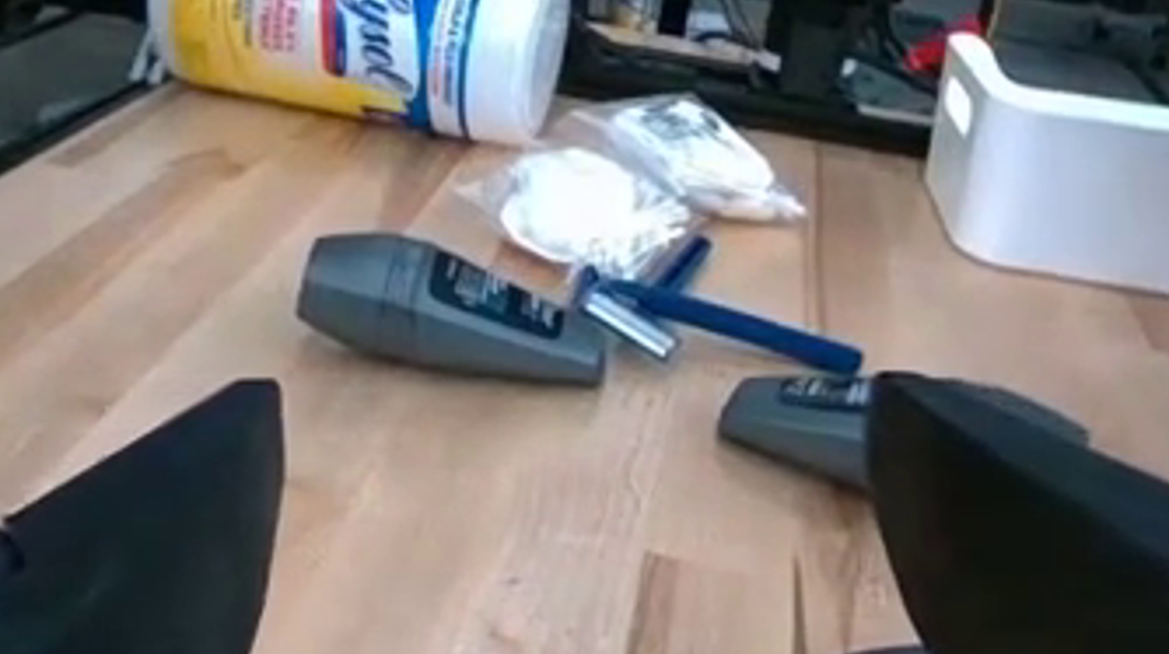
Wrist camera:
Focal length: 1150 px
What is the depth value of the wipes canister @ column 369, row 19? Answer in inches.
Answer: 22.7 inches
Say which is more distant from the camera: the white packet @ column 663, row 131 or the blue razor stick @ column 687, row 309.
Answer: The white packet
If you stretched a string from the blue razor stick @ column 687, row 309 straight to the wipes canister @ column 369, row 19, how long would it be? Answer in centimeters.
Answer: 23.4 centimeters
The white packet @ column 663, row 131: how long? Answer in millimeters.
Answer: 111 millimeters
